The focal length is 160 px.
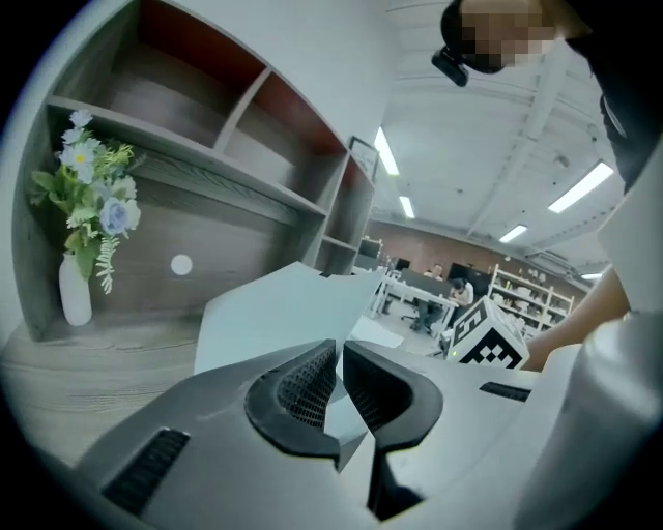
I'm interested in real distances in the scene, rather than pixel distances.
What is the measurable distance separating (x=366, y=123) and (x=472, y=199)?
3.376 m

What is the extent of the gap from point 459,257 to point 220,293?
5.601 meters

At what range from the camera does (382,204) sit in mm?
4805

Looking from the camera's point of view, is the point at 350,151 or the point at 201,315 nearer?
the point at 201,315

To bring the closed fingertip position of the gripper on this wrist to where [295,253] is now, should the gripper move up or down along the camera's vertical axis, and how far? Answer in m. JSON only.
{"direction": "up", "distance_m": 0.088}

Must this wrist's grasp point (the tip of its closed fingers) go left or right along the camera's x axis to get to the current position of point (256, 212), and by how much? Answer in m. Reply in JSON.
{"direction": "left", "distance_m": 0.225}

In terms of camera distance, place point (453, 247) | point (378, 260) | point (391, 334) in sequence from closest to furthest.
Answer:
1. point (391, 334)
2. point (378, 260)
3. point (453, 247)

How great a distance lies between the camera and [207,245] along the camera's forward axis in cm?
31.5

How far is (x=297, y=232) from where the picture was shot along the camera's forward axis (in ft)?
1.625

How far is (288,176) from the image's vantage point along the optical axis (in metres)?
0.433

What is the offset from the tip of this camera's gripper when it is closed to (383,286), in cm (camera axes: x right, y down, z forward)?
(81.6, 33.4, 250.7)

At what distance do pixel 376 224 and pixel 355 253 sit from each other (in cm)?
542.4

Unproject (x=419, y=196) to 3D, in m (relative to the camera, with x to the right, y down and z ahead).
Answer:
(2.108, -1.725, 3.526)

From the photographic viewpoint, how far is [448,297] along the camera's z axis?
2.086 meters

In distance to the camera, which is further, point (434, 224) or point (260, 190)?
point (434, 224)

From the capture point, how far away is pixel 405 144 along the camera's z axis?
6.715ft

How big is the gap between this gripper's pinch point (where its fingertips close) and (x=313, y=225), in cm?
39.8

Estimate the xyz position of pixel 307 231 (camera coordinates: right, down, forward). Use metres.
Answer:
(-0.089, -0.101, 0.474)

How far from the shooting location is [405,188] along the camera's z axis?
3.469m

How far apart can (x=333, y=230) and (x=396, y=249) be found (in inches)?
197.26

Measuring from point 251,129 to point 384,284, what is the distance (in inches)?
103.42

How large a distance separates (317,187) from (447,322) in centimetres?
262.4

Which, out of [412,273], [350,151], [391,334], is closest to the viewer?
[350,151]

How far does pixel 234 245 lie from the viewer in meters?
0.375

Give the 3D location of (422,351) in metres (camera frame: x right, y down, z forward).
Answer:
(1.213, 1.239, 1.876)

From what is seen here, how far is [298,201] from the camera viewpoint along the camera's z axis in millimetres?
350

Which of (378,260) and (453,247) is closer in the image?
(378,260)
